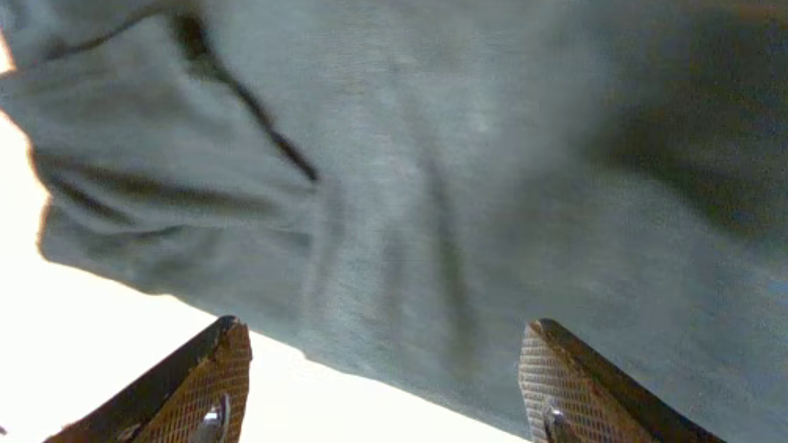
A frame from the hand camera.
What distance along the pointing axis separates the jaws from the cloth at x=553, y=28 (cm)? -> around 8.3 cm
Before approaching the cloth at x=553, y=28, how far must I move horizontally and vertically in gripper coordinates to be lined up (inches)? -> 2.0 in right, then 1.7 in up
